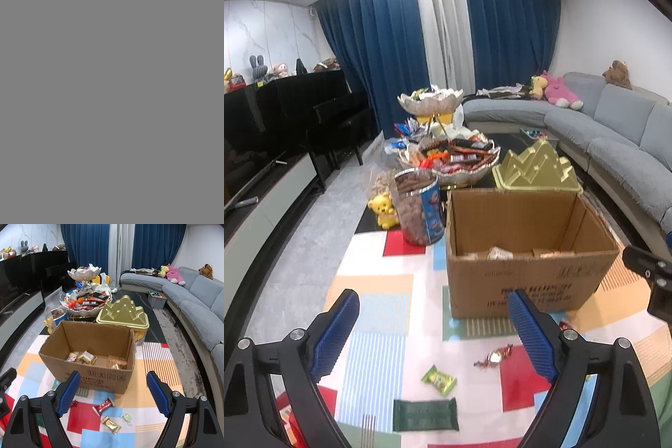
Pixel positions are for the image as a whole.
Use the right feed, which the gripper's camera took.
Operator: I need to know which is nearer the camera, the gold mountain-shaped tin at pixel x=538, y=169 or the open cardboard box at pixel x=522, y=276.
Robot: Should be the open cardboard box.
Operator: hey which is further back, point x=484, y=181 or the red twist candy at pixel x=493, y=356
Robot: Point x=484, y=181 lies farther out.
Operator: Next, the distance between point x=484, y=181 and the red twist candy at pixel x=493, y=356.
Robot: That's roughly 50.4 cm.
Operator: please estimate depth for the green packet at pixel x=438, y=380
Robot: Approximately 23.6 cm.
Operator: Find which of point x=535, y=75 and the dark green bar at pixel x=424, y=416 lies farther from the camera.
Robot: Point x=535, y=75 is deeper.
